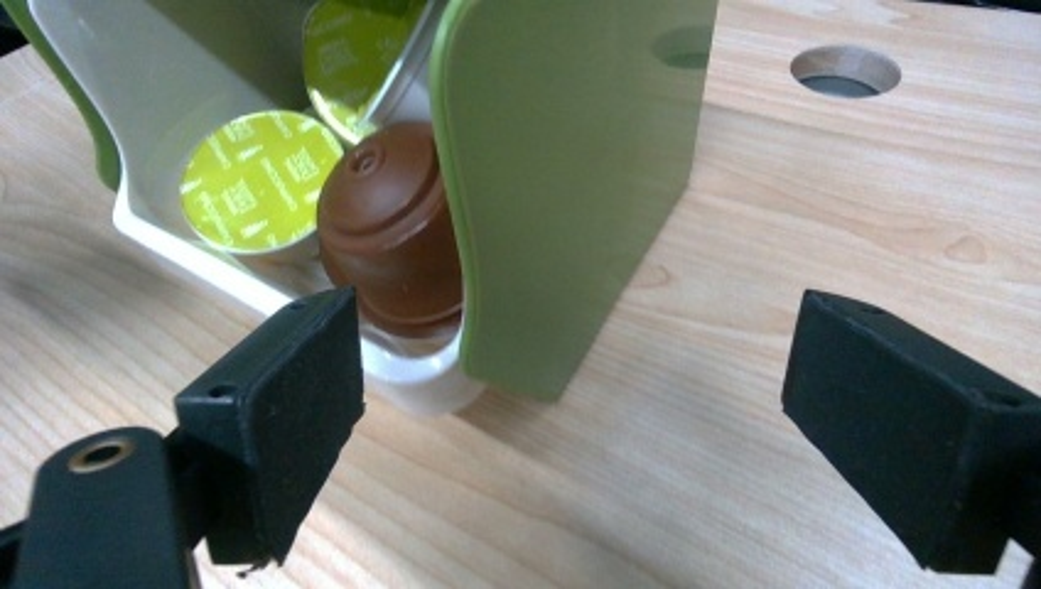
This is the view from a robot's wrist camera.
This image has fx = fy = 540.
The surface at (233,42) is 86mm above the table.
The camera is 157mm above the table.
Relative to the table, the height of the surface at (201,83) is 80mm.
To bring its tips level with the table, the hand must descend 65mm.
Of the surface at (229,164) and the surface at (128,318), the surface at (128,318) is lower.
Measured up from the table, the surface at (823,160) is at 0mm.
